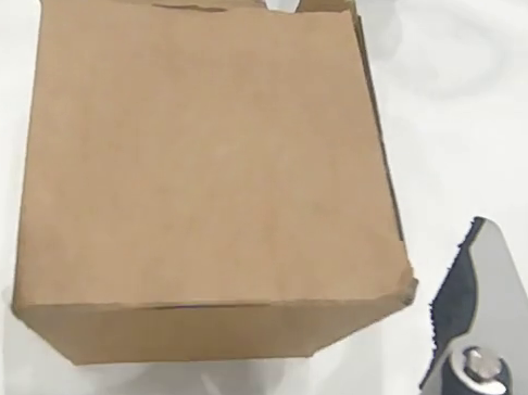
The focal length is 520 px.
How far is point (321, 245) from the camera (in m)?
0.109
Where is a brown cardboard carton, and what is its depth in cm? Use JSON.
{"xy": [209, 202], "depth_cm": 11.0}
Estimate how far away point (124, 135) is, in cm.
11.5
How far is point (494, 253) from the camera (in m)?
0.106
